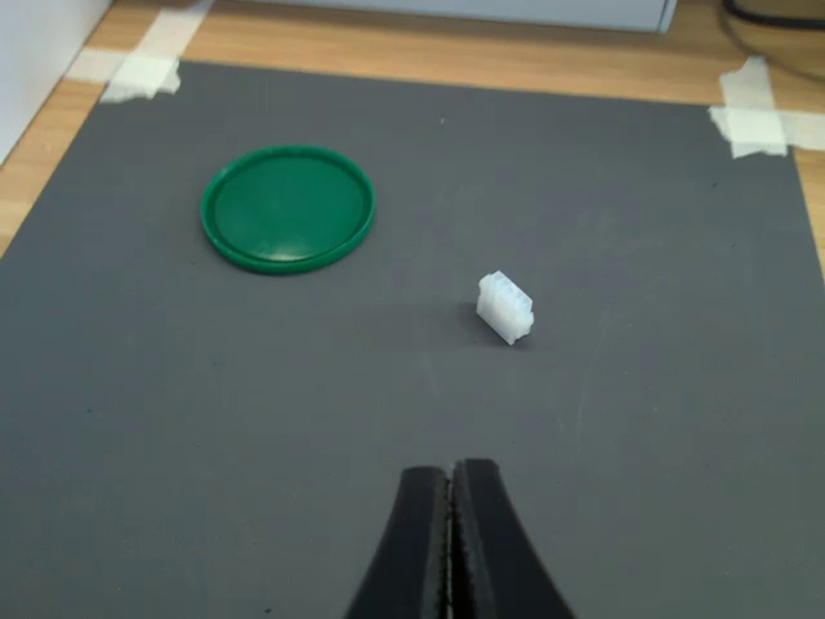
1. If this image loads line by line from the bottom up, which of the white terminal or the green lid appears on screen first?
the white terminal
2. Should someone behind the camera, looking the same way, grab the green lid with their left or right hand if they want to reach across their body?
right
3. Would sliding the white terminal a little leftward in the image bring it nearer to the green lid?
yes
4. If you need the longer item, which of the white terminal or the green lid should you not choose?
the white terminal
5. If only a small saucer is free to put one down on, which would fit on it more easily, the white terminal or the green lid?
the white terminal
